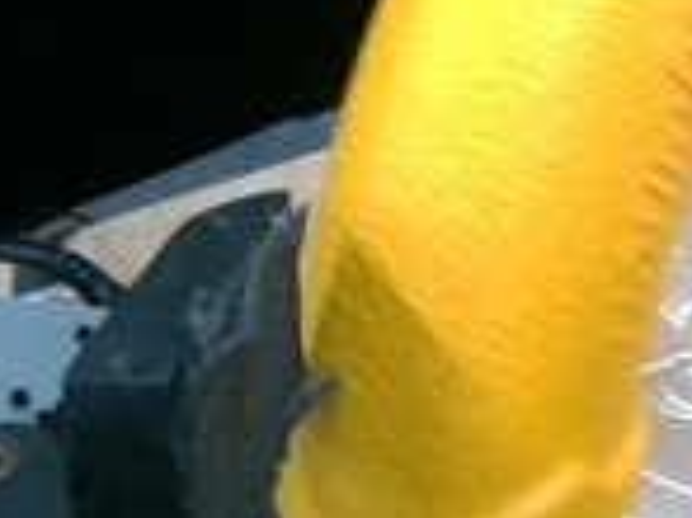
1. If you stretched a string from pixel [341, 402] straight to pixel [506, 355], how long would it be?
2 cm
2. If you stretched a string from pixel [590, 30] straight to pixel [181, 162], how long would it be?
130 cm
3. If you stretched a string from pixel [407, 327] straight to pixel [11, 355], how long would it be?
16 cm
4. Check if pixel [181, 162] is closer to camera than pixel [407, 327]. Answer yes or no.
no
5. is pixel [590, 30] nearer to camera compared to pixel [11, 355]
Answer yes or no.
yes
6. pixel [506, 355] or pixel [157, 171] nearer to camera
pixel [506, 355]
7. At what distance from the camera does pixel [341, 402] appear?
11 cm
